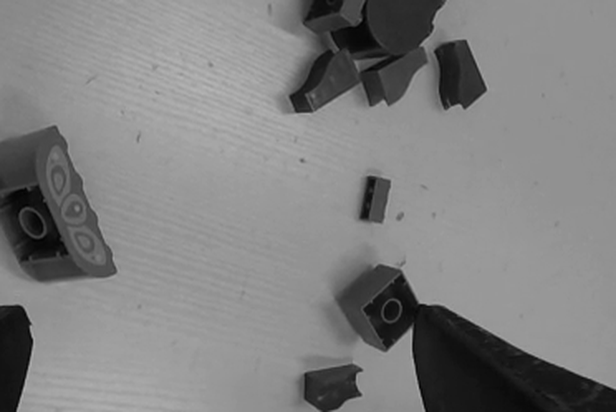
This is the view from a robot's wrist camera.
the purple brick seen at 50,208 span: 0.058 meters.
